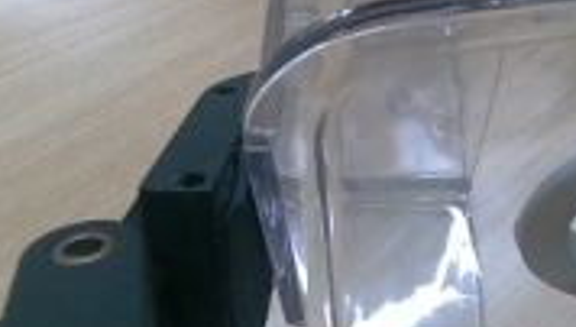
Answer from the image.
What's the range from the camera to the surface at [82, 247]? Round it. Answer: approx. 0.08 m
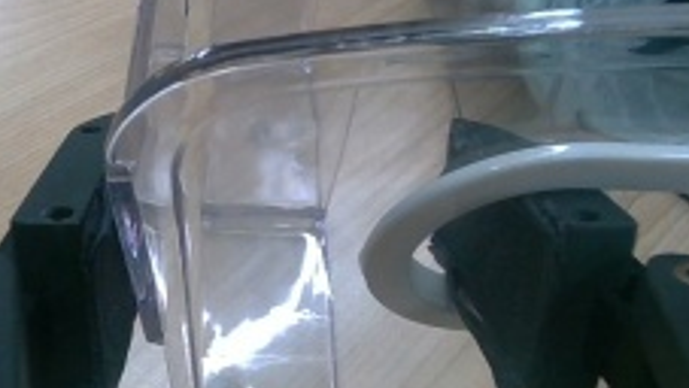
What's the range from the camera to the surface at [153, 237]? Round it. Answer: approx. 0.09 m
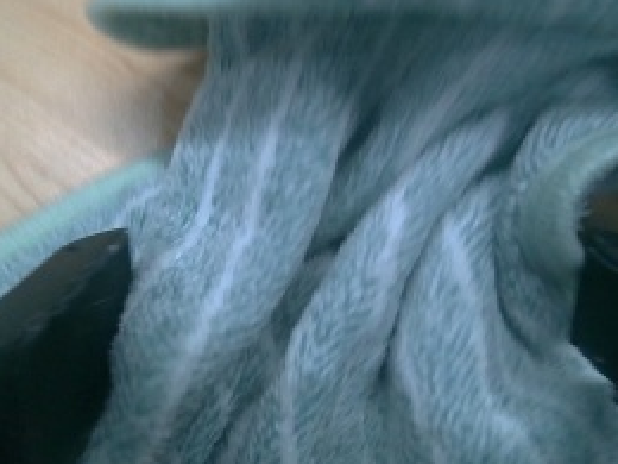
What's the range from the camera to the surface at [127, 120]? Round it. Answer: approx. 0.13 m
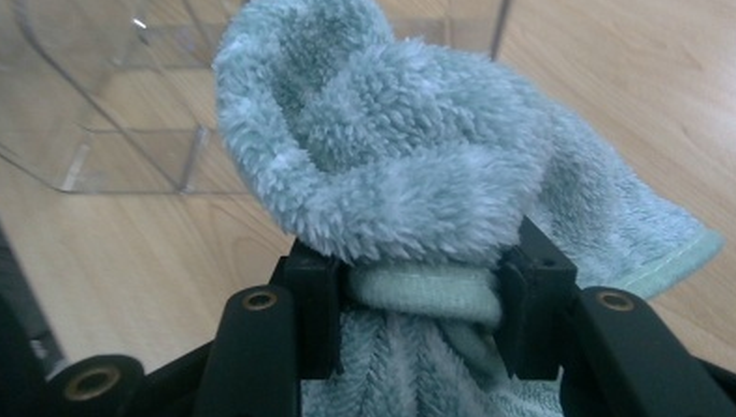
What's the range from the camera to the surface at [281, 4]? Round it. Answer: approx. 0.09 m
